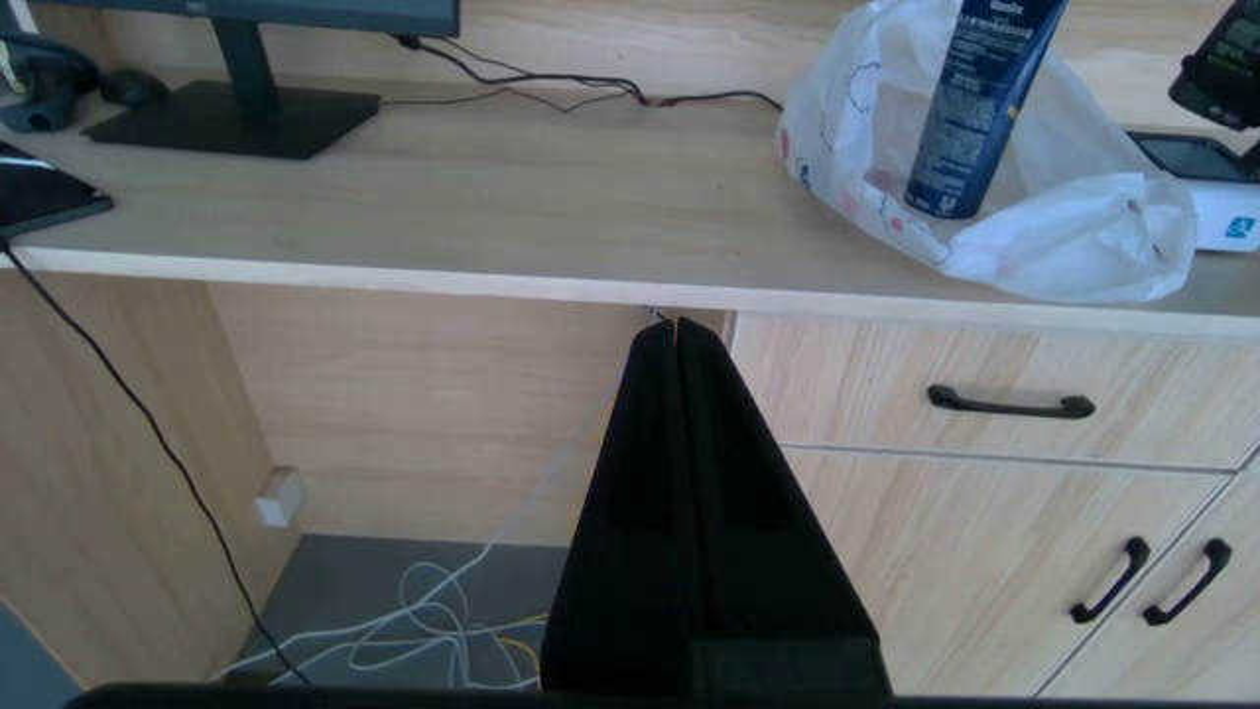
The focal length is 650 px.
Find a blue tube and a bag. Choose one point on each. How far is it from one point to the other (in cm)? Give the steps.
Blue tube: pixel (1005, 30), depth ≈ 44.6 cm
Bag: pixel (1077, 237), depth ≈ 43.2 cm
Difference across the image ≈ 15.0 cm
Depth difference = 44.6 − 43.2 = 1.4 cm
Total distance = √(difference across the image² + depth difference²) = √(15.0² + 1.4²) = 15.1 cm
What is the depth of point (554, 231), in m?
0.508
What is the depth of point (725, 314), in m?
0.534
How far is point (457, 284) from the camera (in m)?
0.450
